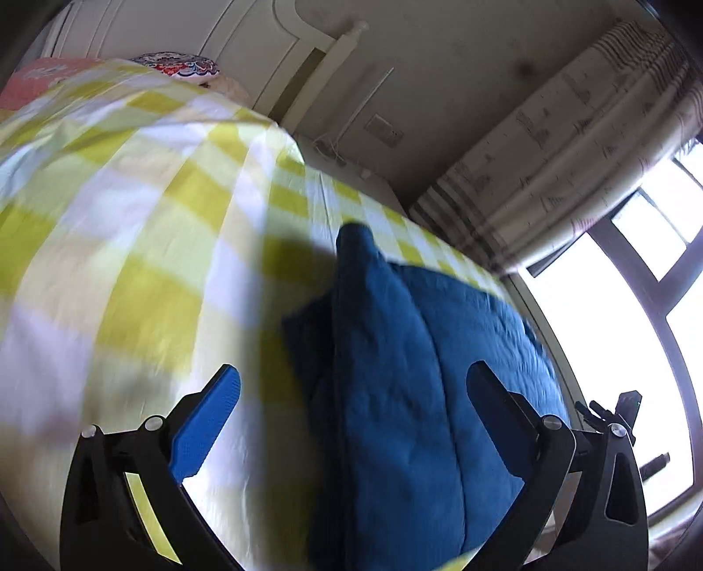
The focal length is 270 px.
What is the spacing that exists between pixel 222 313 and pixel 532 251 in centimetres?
84.0

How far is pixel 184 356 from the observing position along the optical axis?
0.12 meters

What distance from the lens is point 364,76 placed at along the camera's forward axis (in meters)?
0.81

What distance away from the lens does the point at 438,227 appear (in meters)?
1.07

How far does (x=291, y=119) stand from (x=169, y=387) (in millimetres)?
1064

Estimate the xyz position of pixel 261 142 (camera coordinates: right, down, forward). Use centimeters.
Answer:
(-12.2, -19.5, 30.4)

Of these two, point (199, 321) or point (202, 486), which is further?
point (199, 321)

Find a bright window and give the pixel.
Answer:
(615, 316)

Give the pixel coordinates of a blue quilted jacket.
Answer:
(408, 374)

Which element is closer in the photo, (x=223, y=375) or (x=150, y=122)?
(x=223, y=375)

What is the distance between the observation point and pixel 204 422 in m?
0.07

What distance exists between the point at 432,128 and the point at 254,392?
4.132ft

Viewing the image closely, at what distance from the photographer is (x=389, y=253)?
1.330ft

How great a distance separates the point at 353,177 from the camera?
3.185 feet

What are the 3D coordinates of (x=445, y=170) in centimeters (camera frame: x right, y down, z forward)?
(46.1, -61.3, 122.4)

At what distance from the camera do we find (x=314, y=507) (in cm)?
13.2

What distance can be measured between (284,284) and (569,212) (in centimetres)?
83.6

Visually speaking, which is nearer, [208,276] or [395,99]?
[208,276]

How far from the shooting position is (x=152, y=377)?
98 millimetres
